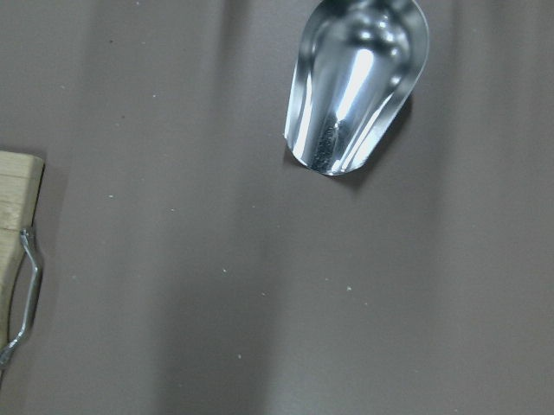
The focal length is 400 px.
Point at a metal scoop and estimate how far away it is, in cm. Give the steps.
Position in the image: (364, 47)
Edges: (295, 71), (408, 95)
Apparent size = sqrt((408 - 295)^2 + (95 - 71)^2) = 116 px
Physical size: about 9.1 cm
Distance = focal length * physical size / apparent size = 400 * 9.1 / 116 = 31.4 cm
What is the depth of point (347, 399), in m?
0.313
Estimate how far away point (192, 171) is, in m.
0.343
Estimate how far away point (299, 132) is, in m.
0.326
